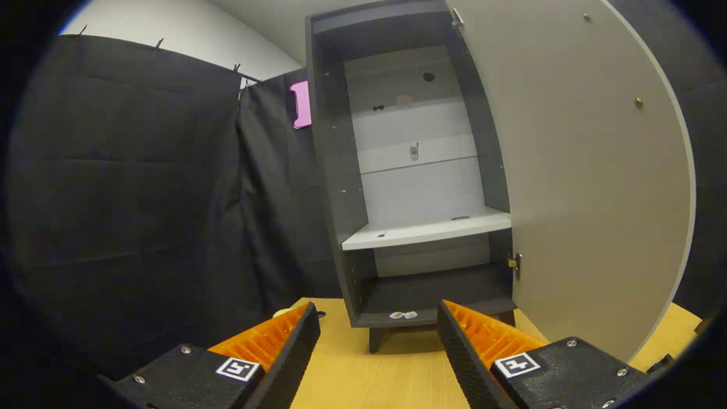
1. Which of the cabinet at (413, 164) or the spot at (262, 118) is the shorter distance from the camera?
The cabinet at (413, 164)
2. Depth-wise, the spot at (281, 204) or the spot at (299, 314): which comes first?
The spot at (299, 314)
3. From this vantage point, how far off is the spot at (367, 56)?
704 millimetres
